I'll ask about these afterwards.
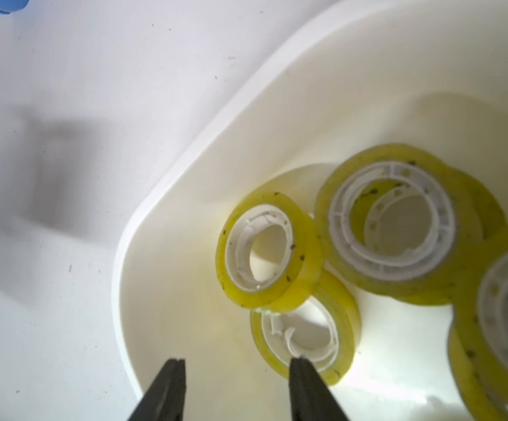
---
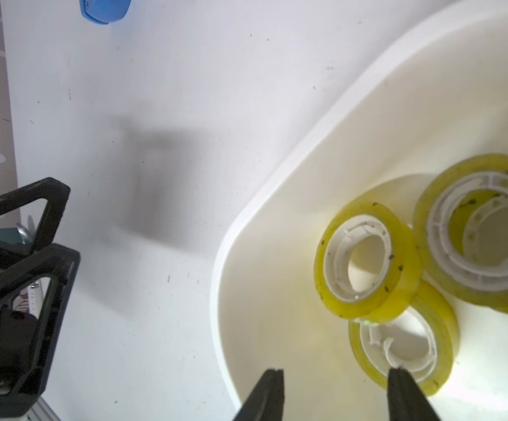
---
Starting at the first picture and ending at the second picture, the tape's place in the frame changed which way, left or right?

right

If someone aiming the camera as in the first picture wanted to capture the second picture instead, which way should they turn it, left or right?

left

